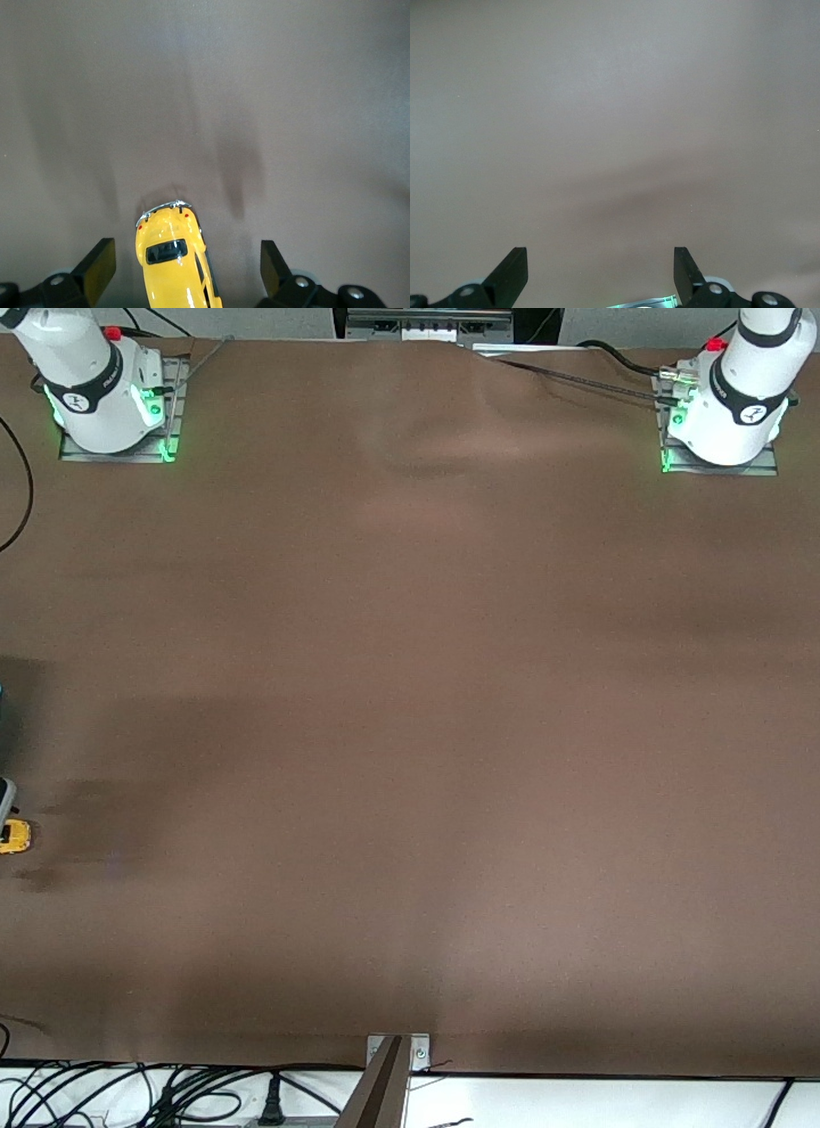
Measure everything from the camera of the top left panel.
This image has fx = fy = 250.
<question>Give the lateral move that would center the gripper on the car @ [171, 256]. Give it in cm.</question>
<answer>1.0 to the left</answer>
